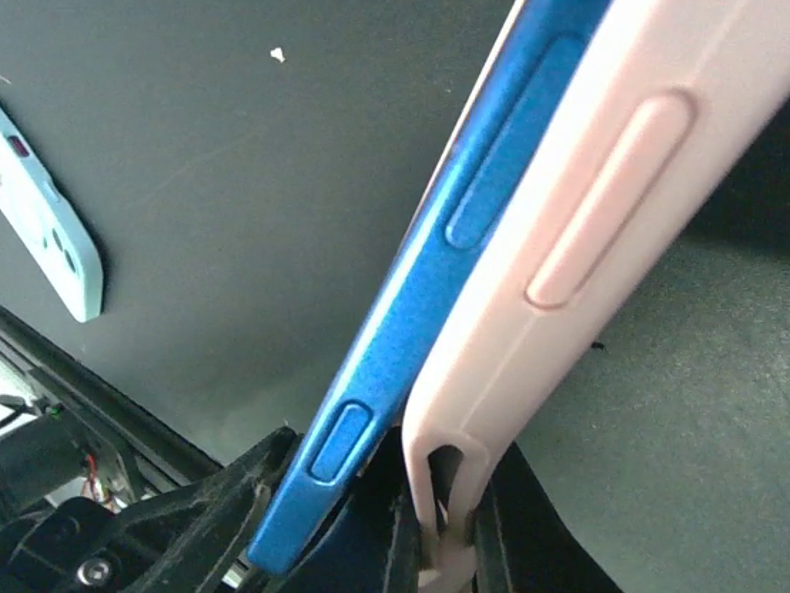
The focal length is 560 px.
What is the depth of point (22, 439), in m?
0.447
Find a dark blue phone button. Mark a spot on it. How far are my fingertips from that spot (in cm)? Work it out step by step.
Where the fingertips would meet: at (445, 452), depth ≈ 9.6 cm
Dark blue phone button: at (502, 167), depth ≈ 5.2 cm
Ahead = object depth - fingertip depth = 5.2 - 9.6 = -4.4 cm
Right of the fingertips ≈ 0.4 cm
Down from the fingertips ≈ -4.2 cm
Total distance = √(ahead² + right² + down²) = √((-4.4)² + 0.4² + (-4.2)²) = 6.1 cm
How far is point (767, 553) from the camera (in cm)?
12.9
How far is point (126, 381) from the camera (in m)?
0.383
